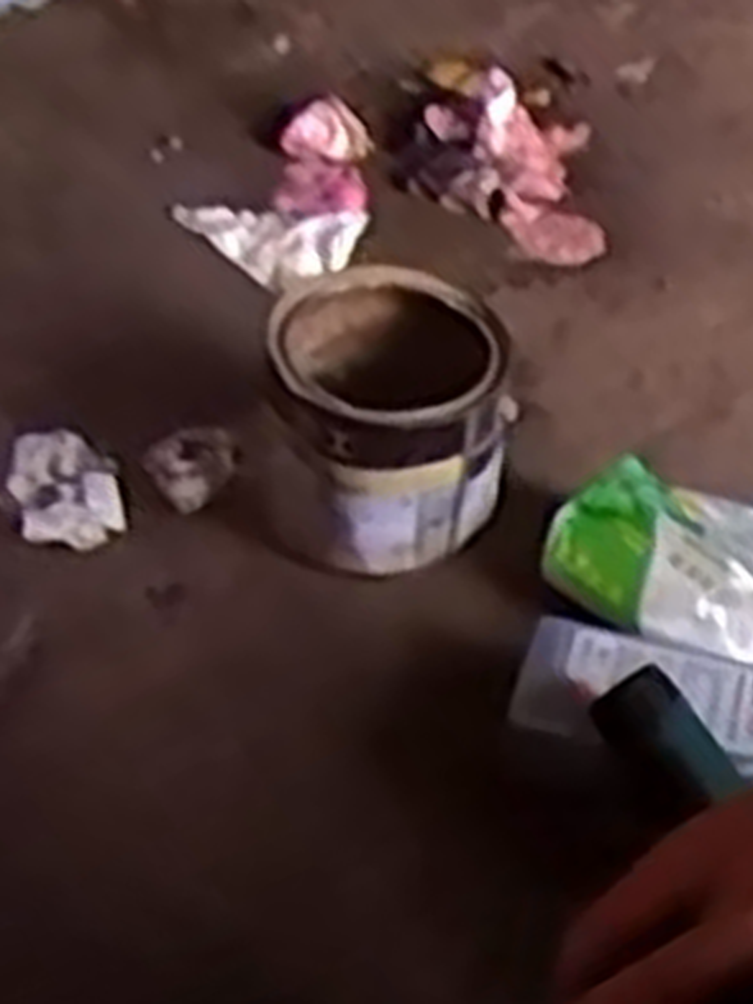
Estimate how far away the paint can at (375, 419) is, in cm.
123.1
